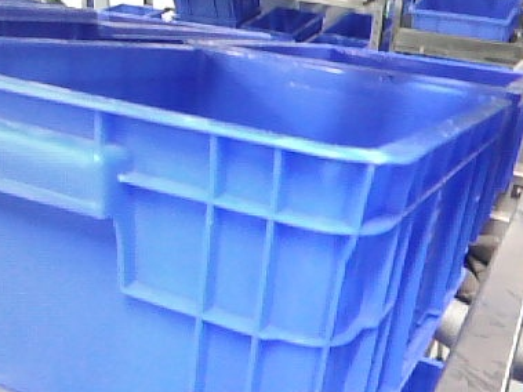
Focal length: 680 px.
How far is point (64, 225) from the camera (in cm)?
29.9
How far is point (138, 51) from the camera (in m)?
0.566
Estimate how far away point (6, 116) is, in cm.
28.9
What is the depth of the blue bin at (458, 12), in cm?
223.5
